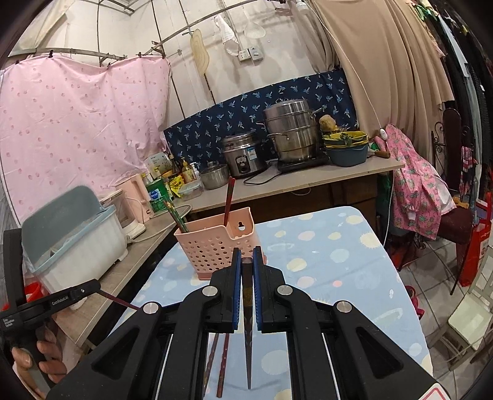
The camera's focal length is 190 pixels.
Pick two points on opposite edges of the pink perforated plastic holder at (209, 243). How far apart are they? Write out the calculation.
Real size ≈ 18.6 cm
Edges: (187, 256), (253, 220)
Apparent size = √((253 − 187)² + (256 − 220)²) = 75 px
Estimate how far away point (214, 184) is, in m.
1.132
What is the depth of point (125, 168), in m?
0.967
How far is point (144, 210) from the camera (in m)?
0.886
